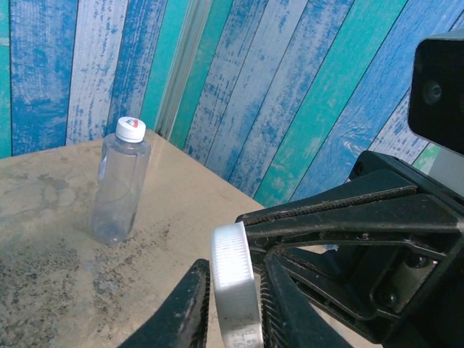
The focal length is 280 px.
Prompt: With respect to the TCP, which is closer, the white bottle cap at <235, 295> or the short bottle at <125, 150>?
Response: white bottle cap

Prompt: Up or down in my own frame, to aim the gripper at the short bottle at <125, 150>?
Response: down

